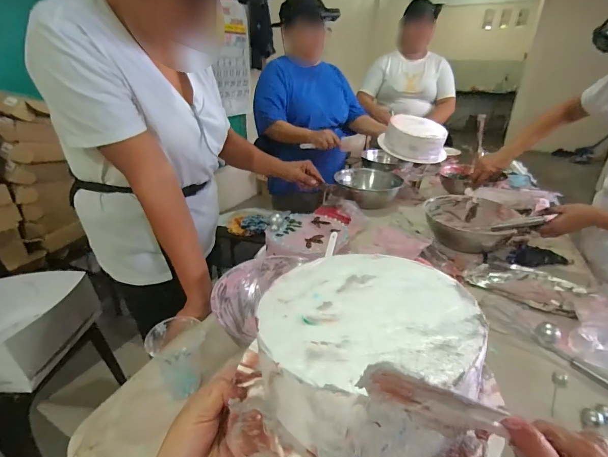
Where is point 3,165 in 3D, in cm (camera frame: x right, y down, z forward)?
(-105.2, -22.2, 113.9)

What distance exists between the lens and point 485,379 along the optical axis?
0.305 meters

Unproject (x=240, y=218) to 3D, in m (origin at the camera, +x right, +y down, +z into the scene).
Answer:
(-0.247, -0.040, 1.272)

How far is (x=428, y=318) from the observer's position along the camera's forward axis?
10.68 inches

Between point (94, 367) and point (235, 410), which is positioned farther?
point (94, 367)

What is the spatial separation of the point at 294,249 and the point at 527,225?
564 millimetres

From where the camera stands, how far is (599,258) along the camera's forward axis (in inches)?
30.50

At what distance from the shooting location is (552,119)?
869mm

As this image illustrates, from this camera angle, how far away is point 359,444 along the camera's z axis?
0.719ft

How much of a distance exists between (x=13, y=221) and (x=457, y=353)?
1507mm

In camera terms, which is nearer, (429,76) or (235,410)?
(235,410)

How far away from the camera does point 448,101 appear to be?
1769 millimetres

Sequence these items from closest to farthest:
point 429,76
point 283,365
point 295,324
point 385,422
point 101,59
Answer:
1. point 385,422
2. point 283,365
3. point 295,324
4. point 101,59
5. point 429,76

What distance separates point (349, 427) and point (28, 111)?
4.800ft

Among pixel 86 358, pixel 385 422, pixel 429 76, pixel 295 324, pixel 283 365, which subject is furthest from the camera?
pixel 429 76

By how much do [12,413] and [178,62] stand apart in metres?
0.985

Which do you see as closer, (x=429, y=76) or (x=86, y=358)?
(x=86, y=358)

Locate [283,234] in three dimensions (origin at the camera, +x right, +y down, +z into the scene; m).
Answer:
(-0.047, 0.013, 0.770)

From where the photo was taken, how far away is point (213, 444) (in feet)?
0.966

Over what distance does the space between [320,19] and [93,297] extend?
1.296 meters

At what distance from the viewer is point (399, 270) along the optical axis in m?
0.344

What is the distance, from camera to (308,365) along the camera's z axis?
0.780 ft

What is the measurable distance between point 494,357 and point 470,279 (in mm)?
234
